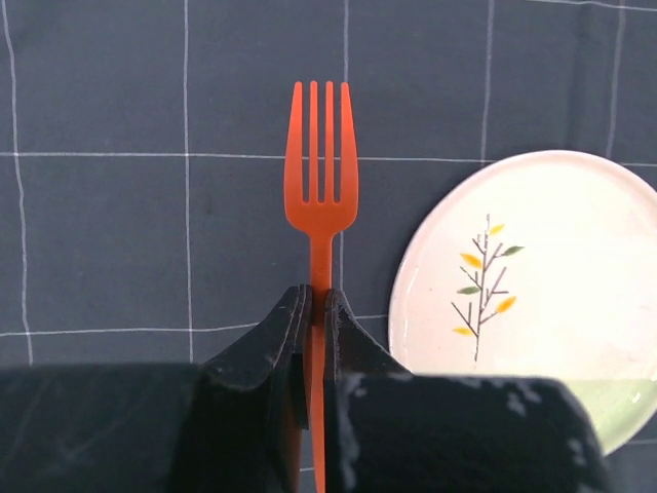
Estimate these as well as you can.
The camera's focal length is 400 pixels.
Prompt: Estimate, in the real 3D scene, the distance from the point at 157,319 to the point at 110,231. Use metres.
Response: 0.056

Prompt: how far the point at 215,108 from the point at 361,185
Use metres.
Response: 0.094

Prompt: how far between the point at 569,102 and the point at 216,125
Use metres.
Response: 0.218

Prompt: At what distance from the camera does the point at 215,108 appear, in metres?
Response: 0.223

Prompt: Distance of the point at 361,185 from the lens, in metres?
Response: 0.239

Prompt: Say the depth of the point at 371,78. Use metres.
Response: 0.234

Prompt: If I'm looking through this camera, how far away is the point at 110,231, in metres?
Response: 0.221

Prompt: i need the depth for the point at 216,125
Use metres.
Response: 0.224

